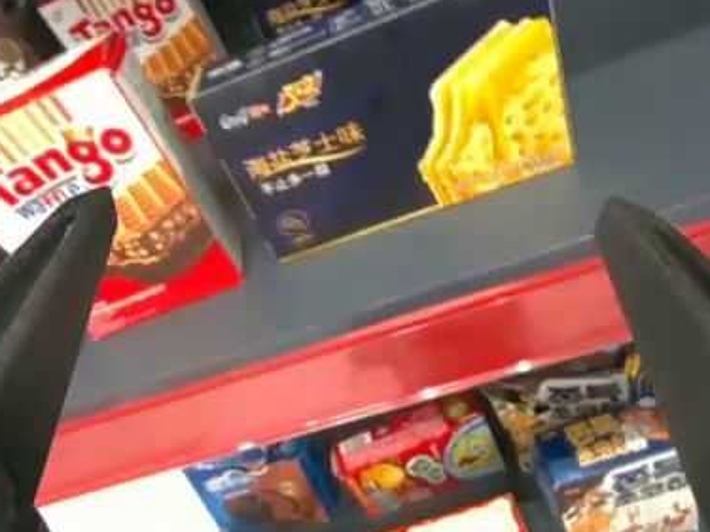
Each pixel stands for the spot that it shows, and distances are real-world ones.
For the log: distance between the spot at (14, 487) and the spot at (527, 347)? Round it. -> 0.24m
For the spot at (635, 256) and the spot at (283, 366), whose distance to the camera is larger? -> the spot at (283, 366)
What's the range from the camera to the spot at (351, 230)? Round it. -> 0.33m
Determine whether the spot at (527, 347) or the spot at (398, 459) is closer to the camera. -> the spot at (527, 347)
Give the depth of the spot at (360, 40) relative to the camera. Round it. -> 0.26m
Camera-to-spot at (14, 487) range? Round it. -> 0.08m
